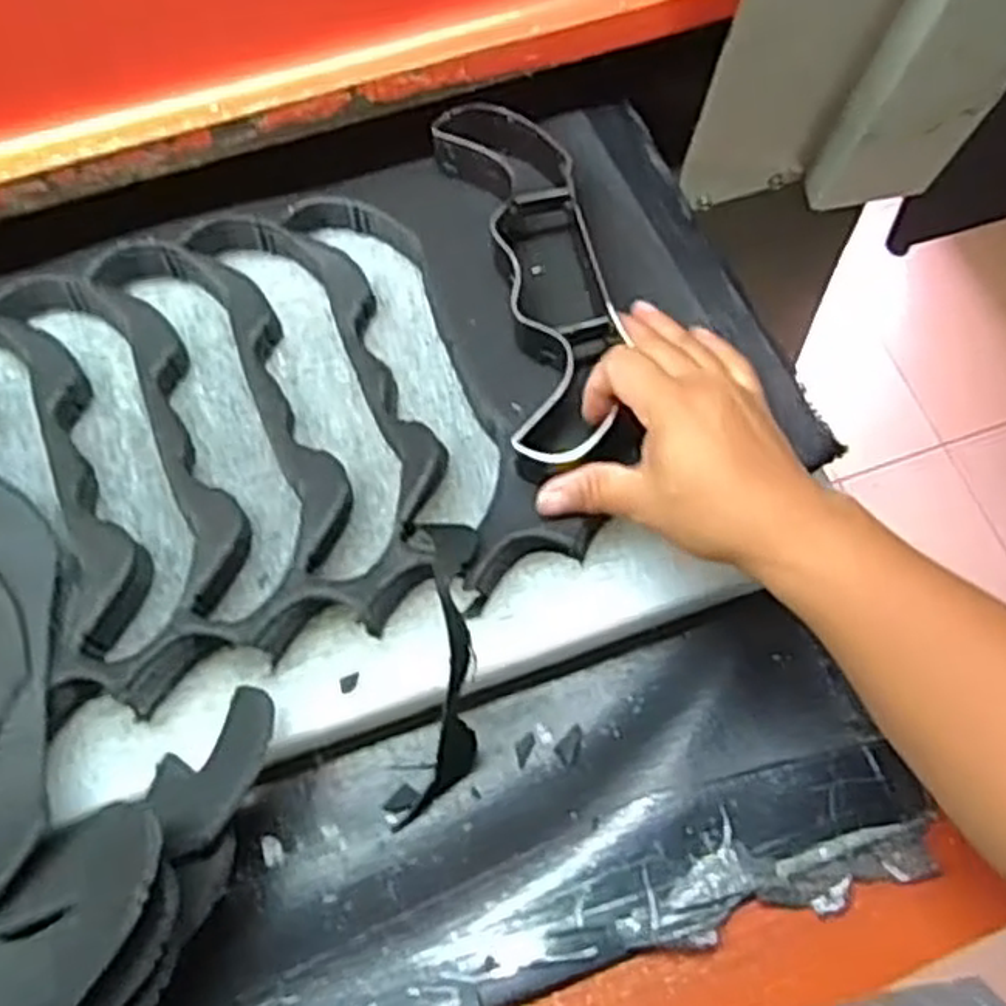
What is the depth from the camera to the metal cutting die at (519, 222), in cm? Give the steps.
Edges: (490, 103), (586, 463)
Physical span parallel to the image plane ~ 19.6 cm
Span in the image = sqrt((586 - 490)**2 + (463 - 103)**2) = 373 px
Focal length ~ 980 px
Depth = focal length * physical span / span in the image = 980 * 19.6 / 373 = 51.5 cm
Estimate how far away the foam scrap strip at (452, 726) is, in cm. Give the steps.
Edges: (442, 524), (407, 826)
Physical span parallel to the image plane ~ 14.8 cm
Span in the image = sqrt((442 - 407)**2 + (826 - 524)**2) = 304 px
Depth = focal length * physical span / span in the image = 980 * 14.8 / 304 = 47.7 cm
